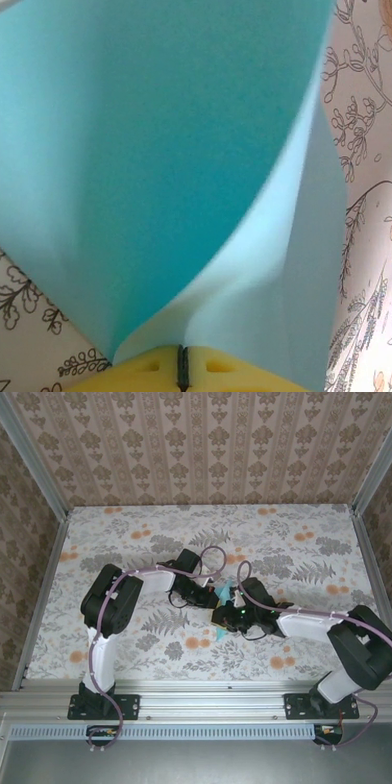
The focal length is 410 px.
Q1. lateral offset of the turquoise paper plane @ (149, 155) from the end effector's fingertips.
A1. Left by 6 mm

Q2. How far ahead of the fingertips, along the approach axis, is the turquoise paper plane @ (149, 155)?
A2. Approximately 5 mm

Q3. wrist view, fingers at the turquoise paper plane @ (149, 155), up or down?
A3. Up

